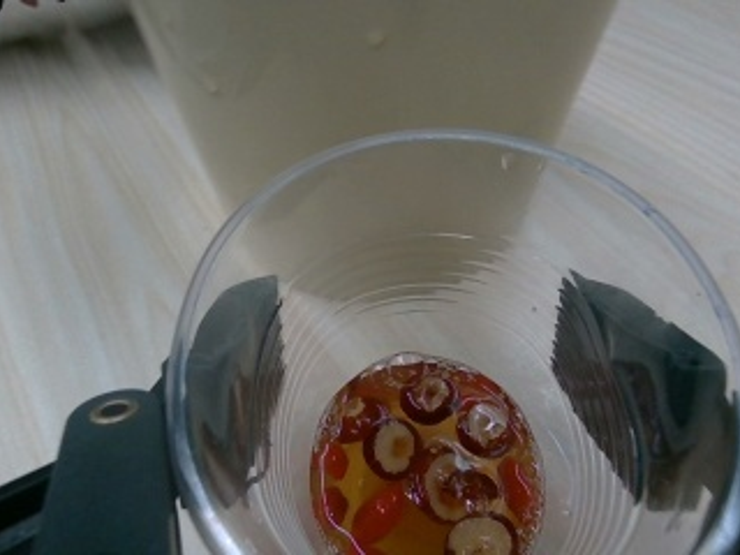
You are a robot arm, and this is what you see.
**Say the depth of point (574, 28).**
Close to 119 millimetres.

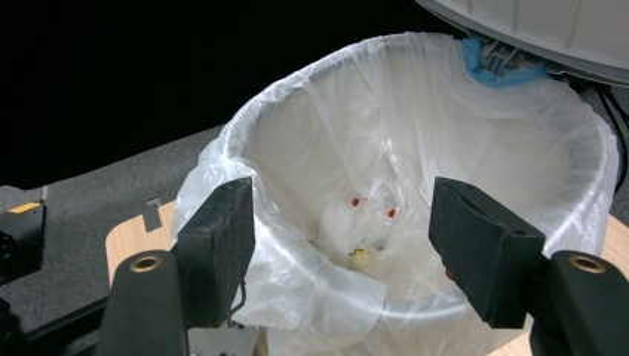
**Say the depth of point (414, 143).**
Close to 311 millimetres.

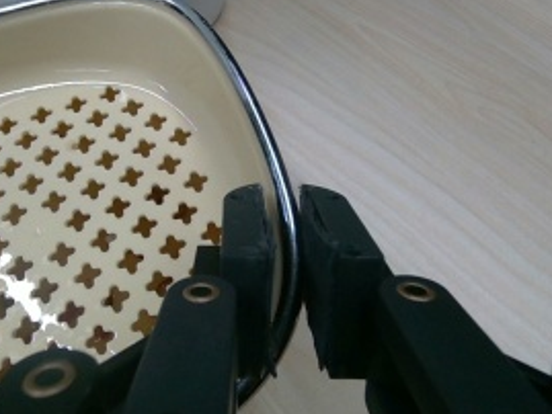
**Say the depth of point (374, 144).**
Close to 267 millimetres.

